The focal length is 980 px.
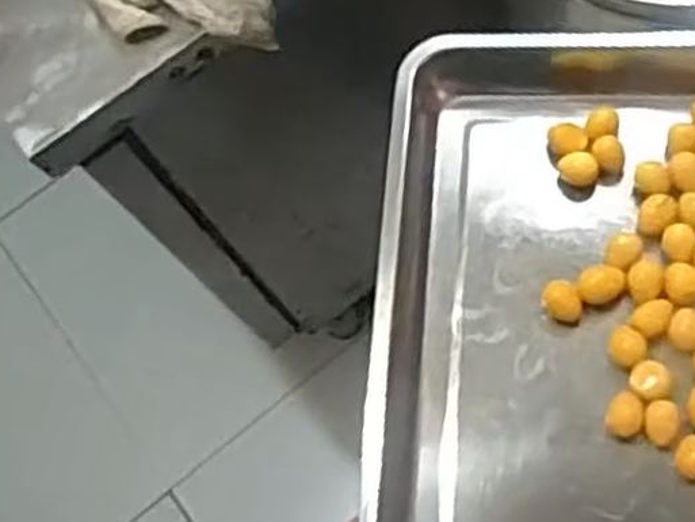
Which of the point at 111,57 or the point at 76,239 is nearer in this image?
the point at 111,57

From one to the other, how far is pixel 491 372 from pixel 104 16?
473mm

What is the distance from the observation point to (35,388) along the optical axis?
1.830 m

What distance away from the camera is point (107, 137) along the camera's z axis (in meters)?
0.912

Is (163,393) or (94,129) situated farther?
(163,393)

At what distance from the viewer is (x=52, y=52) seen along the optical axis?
35.99 inches

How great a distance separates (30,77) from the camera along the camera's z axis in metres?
0.912

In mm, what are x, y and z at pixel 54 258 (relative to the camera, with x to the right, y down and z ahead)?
(-510, -3, 1850)

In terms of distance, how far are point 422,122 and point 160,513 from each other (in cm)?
104.5

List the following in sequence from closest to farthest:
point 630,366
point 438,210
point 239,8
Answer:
point 630,366 → point 438,210 → point 239,8

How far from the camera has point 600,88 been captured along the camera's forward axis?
2.457ft

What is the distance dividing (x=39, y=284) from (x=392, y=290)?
1316 millimetres

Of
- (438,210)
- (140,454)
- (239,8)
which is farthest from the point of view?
(140,454)

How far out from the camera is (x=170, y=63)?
0.893m

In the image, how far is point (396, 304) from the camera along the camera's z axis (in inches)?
25.99

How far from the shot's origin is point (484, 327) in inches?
26.76

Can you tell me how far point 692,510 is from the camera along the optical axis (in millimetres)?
604

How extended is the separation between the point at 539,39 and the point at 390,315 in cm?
25.1

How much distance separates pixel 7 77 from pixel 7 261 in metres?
0.990

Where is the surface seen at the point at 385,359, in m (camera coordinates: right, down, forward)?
(0.026, 0.065, 0.641)

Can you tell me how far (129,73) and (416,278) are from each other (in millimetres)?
357

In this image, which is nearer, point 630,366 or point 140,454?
point 630,366

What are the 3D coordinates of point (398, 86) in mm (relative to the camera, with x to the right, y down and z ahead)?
(39, -128, 726)
